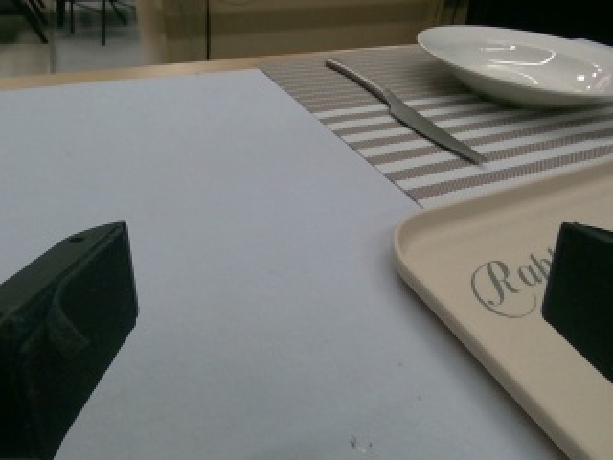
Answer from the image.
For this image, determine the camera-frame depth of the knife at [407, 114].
14.0 inches
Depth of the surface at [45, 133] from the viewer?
11.4 inches
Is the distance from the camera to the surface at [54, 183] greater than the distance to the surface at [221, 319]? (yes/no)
yes
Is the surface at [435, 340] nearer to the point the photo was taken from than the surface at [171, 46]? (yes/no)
yes
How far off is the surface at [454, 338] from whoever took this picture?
6.8 inches
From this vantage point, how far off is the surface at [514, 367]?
6.3 inches
